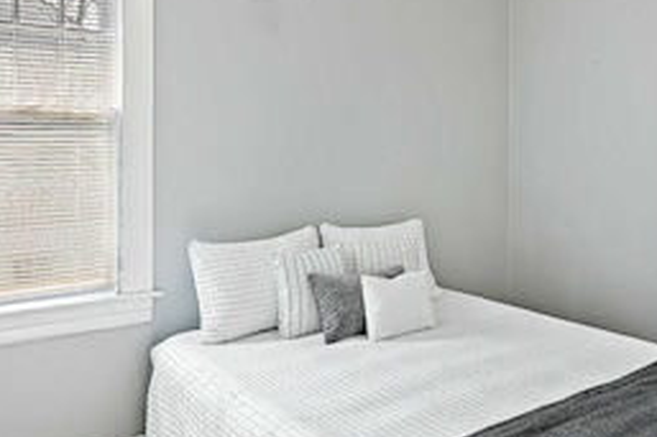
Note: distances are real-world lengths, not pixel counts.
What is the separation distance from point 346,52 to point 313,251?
1.10m

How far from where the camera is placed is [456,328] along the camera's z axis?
307 centimetres

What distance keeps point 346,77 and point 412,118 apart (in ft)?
1.57

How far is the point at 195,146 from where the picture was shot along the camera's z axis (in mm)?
3297

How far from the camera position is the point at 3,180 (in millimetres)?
2975

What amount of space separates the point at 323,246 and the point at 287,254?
31 centimetres

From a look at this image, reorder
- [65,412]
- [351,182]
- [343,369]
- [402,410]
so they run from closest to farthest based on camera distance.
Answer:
[402,410] < [343,369] < [65,412] < [351,182]

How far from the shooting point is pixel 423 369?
256 centimetres

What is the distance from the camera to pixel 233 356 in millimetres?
2833

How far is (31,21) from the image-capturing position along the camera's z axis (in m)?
2.96

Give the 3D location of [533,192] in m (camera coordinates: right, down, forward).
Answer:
(1.25, -0.15, 4.15)

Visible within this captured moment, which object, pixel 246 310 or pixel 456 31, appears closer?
pixel 246 310

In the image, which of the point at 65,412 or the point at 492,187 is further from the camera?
the point at 492,187

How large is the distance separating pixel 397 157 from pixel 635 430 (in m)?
2.22

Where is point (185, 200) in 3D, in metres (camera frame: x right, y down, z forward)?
(-0.60, -0.09, 3.30)

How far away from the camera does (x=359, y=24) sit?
145 inches

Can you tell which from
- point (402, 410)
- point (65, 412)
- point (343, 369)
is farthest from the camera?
point (65, 412)

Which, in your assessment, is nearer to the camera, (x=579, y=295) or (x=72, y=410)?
(x=72, y=410)

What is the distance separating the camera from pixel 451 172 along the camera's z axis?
408 cm

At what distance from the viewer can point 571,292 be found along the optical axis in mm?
3917

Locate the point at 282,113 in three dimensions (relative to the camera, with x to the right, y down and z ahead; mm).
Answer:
(-199, -515, 3501)

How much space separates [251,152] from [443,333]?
4.06ft

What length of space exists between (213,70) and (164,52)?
0.74 ft
